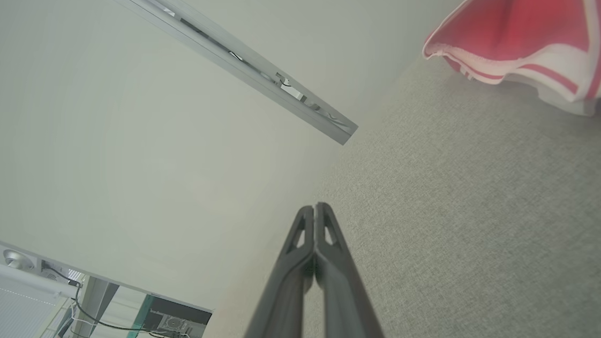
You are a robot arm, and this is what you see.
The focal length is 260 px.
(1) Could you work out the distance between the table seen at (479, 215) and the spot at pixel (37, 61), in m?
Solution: 0.873
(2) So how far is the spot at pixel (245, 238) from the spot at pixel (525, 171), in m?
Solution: 0.857
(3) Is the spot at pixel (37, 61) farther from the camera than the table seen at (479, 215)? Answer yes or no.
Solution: Yes
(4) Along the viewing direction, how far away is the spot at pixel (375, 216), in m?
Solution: 0.248
